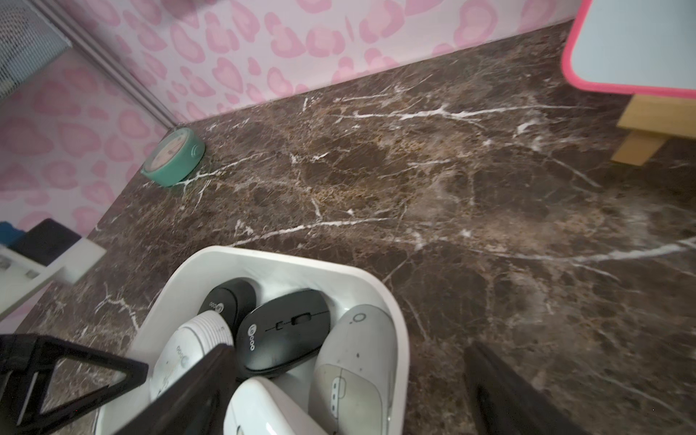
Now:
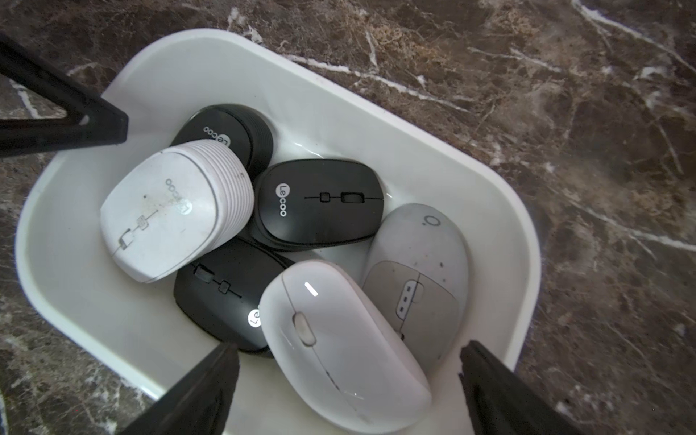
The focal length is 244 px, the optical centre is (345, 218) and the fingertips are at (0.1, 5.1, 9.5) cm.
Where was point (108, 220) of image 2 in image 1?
[151, 387]
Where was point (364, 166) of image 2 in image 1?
[313, 291]
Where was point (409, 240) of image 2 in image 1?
[338, 340]
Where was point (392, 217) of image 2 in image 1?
[338, 322]
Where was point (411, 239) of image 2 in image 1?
[339, 339]
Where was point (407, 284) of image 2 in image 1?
[333, 381]
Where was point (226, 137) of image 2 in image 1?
[221, 304]
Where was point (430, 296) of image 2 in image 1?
[352, 388]
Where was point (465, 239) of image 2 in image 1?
[393, 322]
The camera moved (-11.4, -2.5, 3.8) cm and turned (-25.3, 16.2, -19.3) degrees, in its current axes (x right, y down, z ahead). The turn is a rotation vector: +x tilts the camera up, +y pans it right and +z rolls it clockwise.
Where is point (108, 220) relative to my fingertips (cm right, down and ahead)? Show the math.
Same point in image 1: (151, 387)
Lens distortion: small
With the camera's turn undone = (151, 387) rotated by (25.3, -16.2, 19.3) degrees = (9, 197)
Disparity in x = 9 - 108 = -99 px
Pixels from centre = 9 - 345 = -336 px
Depth = (focal length · move right - pixels from centre · move ahead) / disparity = (244 · (-11.4) - (-336) · 3.8) / (-99) = (-2781.6 - (-1276.8)) / (-99) = -1504.8 / (-99) = 15.2 cm
Right of the camera = (x - centre x) · depth / focal length = (108 - 345) · 15.2 / 244 = -14.8 cm
Down from the camera = (y - centre y) · depth / focal length = (220 - 218) · 15.2 / 244 = 0.1 cm
Offset = (right, down, depth) - fingertips = (-14.8, 0.1, 15.2) - (0.1, 5.1, 9.5) = (-14.9, -5.0, 5.7) cm
Between the fingers? no
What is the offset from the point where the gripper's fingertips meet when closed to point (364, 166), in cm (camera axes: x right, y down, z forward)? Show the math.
Same point in image 1: (313, 291)
Lens distortion: small
With the camera's turn undone = (313, 291) rotated by (25.3, -16.2, 19.3) degrees = (234, 156)
Disparity in x = 234 - 364 = -130 px
Pixels from centre = 234 - 345 = -111 px
Depth = (focal length · move right - pixels from centre · move ahead) / disparity = (244 · (-11.4) - (-111) · 3.8) / (-130) = (-2781.6 - (-421.8)) / (-130) = -2359.8 / (-130) = 18.2 cm
Right of the camera ≈ 1.4 cm
Down from the camera ≈ -3.6 cm
Offset = (right, down, depth) - fingertips = (1.4, -3.6, 18.2) - (0.1, 5.1, 9.5) = (1.3, -8.7, 8.7) cm
Between the fingers? no
